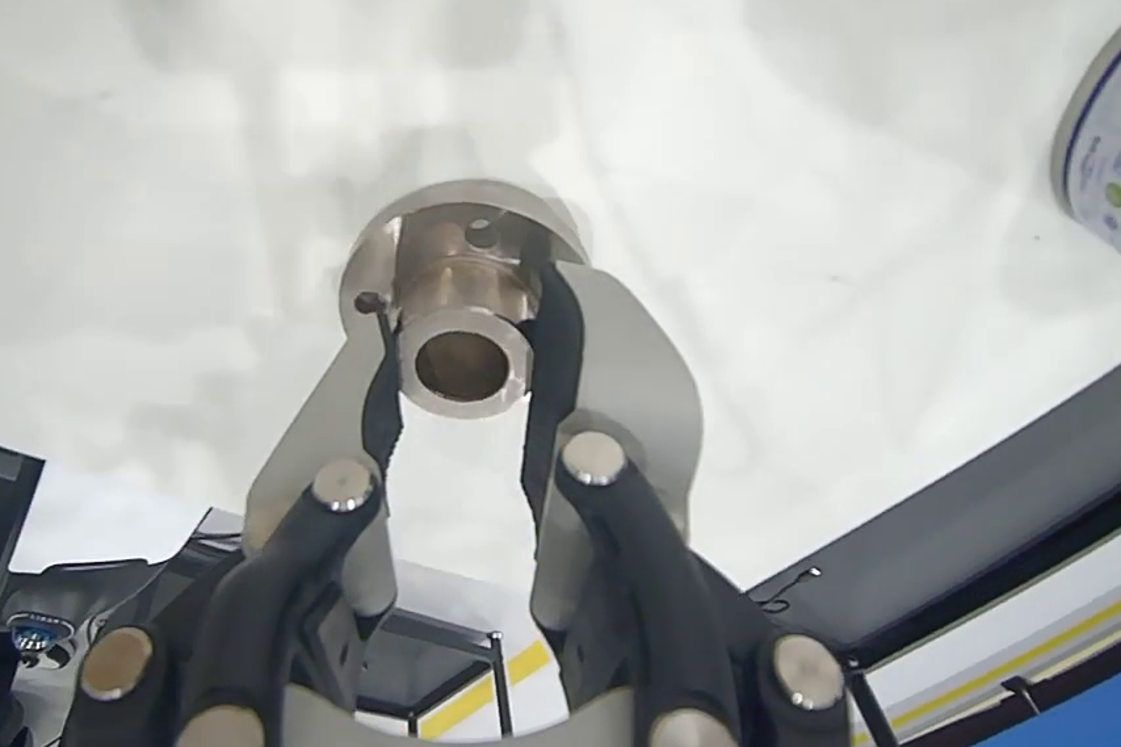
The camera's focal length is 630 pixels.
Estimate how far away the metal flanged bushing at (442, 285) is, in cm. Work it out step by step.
Real span ≈ 3.8 cm
Edge pixels: (355, 247), (525, 322)
Span in the image = √((525 - 355)² + (322 - 247)²) = 186 px
Depth = focal length × real span / span in the image = 630 × 3.8 / 186 = 12.9 cm
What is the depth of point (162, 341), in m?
0.150
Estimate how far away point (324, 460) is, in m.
0.096
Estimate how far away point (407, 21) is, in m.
0.107
